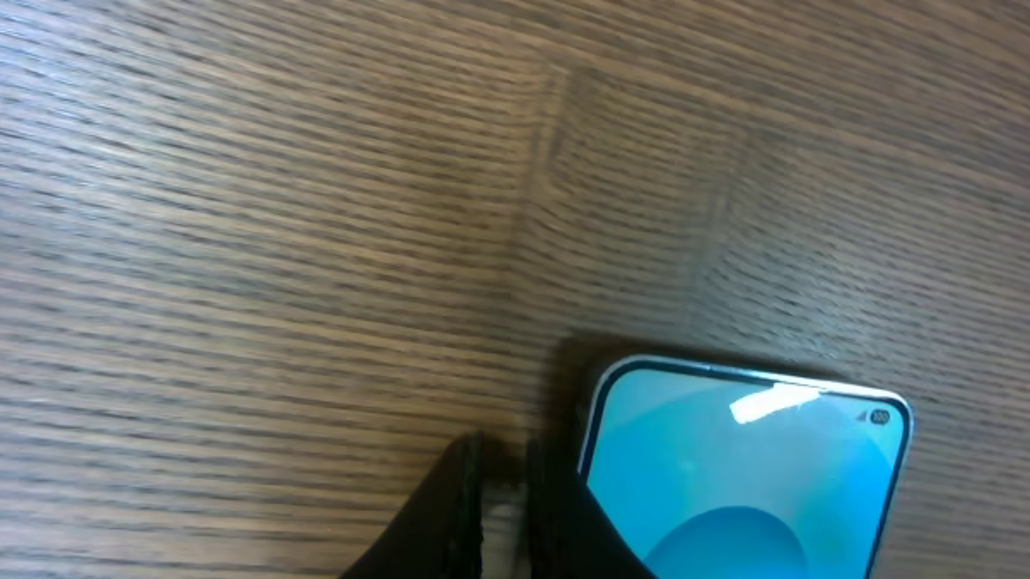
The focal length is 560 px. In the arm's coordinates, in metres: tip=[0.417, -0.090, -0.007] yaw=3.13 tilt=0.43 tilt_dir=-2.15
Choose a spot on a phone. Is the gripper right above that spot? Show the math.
Phone: at (740, 460)
Spot straight below the gripper: (498, 455)
Offset right in the picture ≈ 0.046 m
Offset up in the picture ≈ -0.002 m
Picture right, in the arm's axes = (cos(yaw), sin(yaw)) = (cos(3.13), sin(3.13)) = (-1.000, 0.012)
Picture up, in the arm's axes = (-sin(yaw), cos(yaw)) = (-0.012, -1.000)
Move = offset right × picture right + offset up × picture up = 0.046 × (-1.000, 0.012) + (-0.002) × (-0.012, -1.000) = (-0.046, 0.003) m
New position = tip + move = (0.417, -0.090) + (-0.046, 0.003) = (0.371, -0.087) m
Distance to move = √((-0.046)² + 0.003²) = 0.046 m
Lined up (within 0.02 m)? 0.046 ≥ 0.02, so no
